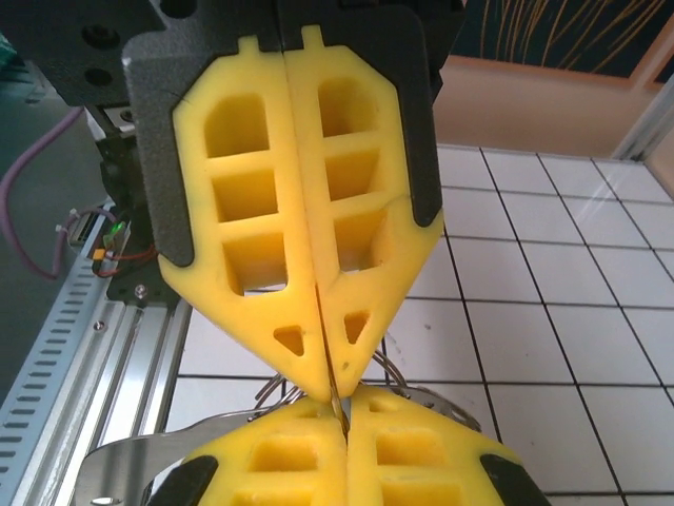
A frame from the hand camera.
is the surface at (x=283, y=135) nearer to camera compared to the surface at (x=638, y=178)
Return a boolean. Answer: True
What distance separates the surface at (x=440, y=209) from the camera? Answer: Approximately 7.6 cm
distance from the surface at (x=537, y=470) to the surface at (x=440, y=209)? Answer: Approximately 38.8 cm
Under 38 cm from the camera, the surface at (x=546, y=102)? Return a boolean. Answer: False
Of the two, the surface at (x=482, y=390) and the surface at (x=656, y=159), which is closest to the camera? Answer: The surface at (x=482, y=390)
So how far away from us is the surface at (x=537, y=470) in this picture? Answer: Approximately 36.8 cm
